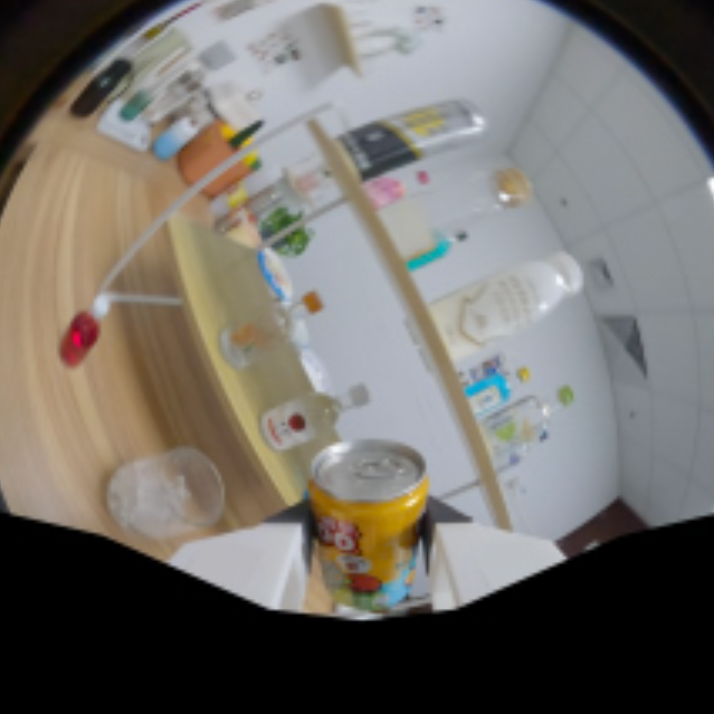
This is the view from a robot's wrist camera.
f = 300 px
the surface at (346,370) depth estimate (millimeters):
2087
how much farther the surface at (283,263) is than the surface at (303,517) (millimeters):
1976
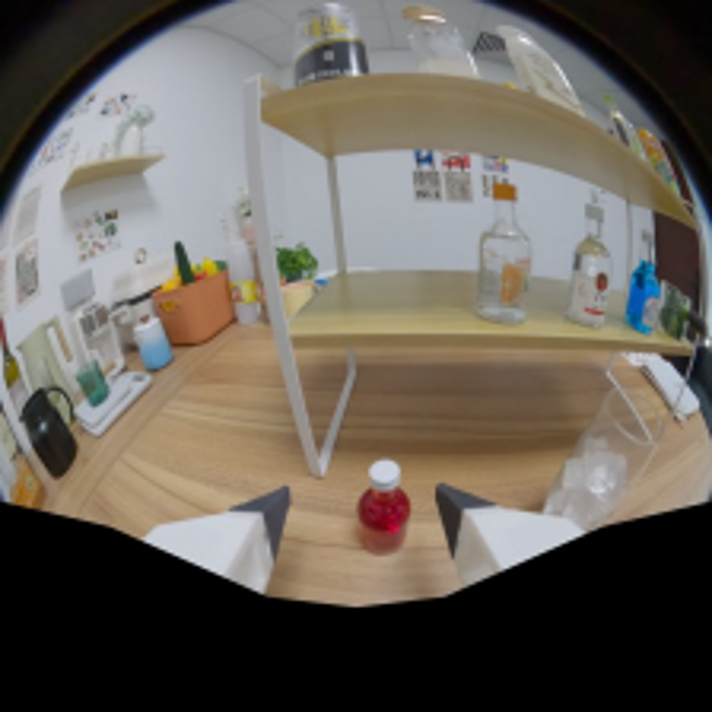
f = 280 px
the surface at (306,443) depth estimate (millimeters):
236
how much farther the surface at (421,163) is than the surface at (538,503) (millimeters):
1307
